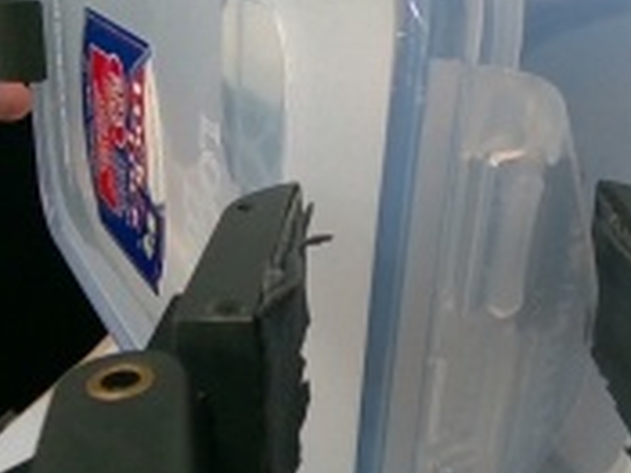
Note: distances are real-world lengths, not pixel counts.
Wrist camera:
range pixel (x=420, y=12) to pixel (x=611, y=243) ... 4 centimetres
distance between pixel (x=477, y=19) and pixel (x=214, y=370) ... 5 centimetres
pixel (x=214, y=370) depth from viewpoint ... 7 centimetres
pixel (x=470, y=146) → pixel (x=279, y=30) length ... 4 centimetres
measured depth of pixel (x=611, y=243) ... 9 centimetres
farther from lens, pixel (x=420, y=12) or pixel (x=117, y=395) ... pixel (x=420, y=12)
